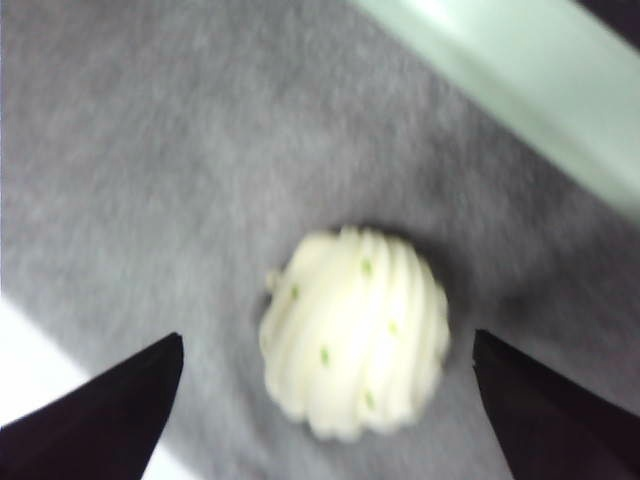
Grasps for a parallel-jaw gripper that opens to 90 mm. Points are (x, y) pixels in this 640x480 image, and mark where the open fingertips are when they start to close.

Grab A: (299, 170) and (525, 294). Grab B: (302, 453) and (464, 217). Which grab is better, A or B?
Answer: B

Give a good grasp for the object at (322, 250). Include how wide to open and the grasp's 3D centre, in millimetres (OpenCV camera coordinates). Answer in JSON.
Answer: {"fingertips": [[244, 281], [482, 367]], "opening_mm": 75, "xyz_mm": [9, 25, 135]}

